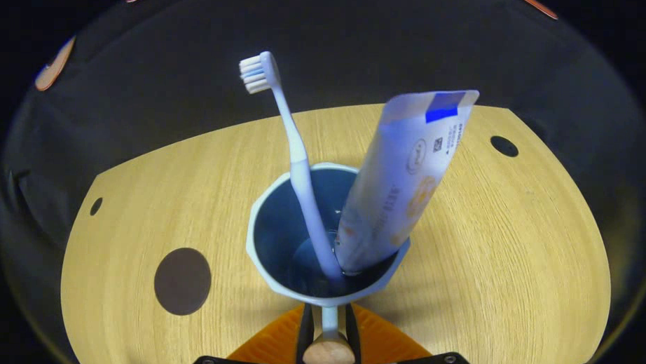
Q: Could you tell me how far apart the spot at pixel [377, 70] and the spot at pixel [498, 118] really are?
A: Roughly 0.270 m.
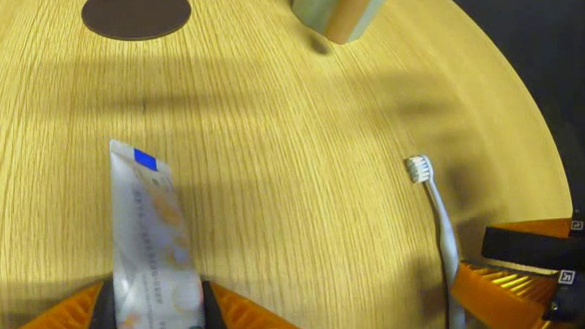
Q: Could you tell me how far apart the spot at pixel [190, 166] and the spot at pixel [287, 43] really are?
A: Roughly 0.139 m.
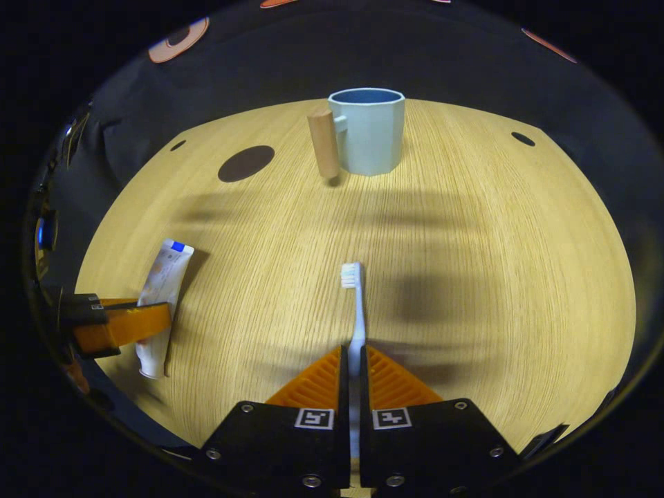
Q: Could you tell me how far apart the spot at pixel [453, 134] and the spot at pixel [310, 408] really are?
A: Roughly 0.412 m.
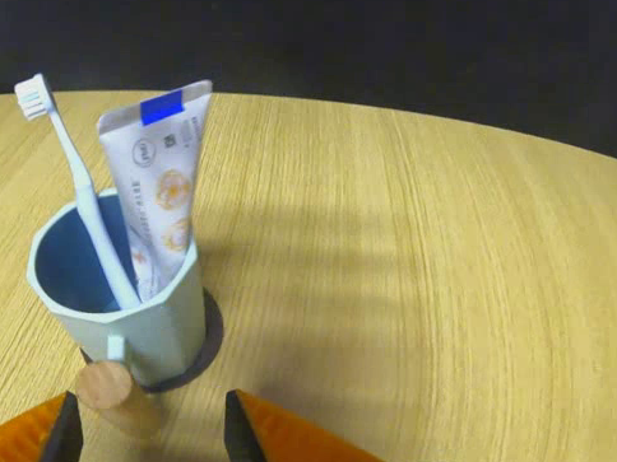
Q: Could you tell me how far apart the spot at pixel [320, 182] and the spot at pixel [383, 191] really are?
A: Roughly 0.056 m.
